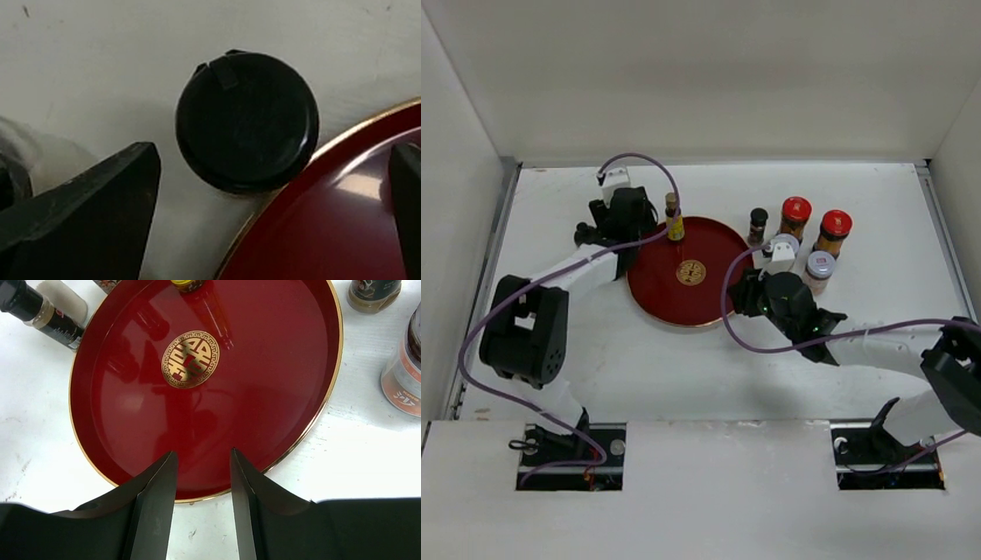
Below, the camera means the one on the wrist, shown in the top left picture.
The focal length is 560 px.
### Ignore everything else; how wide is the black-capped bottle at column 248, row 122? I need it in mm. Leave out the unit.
41

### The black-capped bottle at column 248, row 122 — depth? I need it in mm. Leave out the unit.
156

